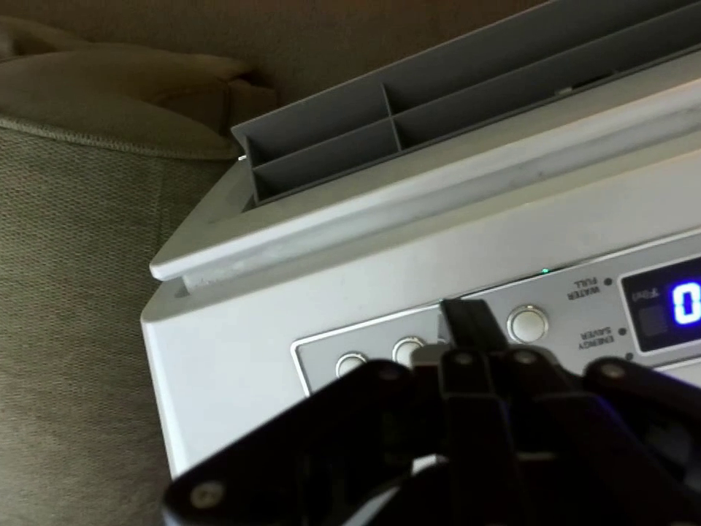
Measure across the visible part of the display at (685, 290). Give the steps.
Physical span: about 3.0 cm
Edge pixels: (678, 262), (697, 339)
Apparent span = sqrt((697 - 678)^2 + (339 - 262)^2) = 79 px
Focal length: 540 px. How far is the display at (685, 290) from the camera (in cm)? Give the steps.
Distance from the camera = focal length * physical span / apparent span = 540 * 3.0 / 79 = 20.5 cm
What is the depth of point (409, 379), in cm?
12.0
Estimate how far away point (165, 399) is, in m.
0.256
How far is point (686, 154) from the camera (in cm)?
19.2
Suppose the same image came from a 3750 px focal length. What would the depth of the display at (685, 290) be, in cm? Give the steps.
Distance from the camera = focal length * physical span / apparent span = 3750 * 3.0 / 79 = 142.4 cm
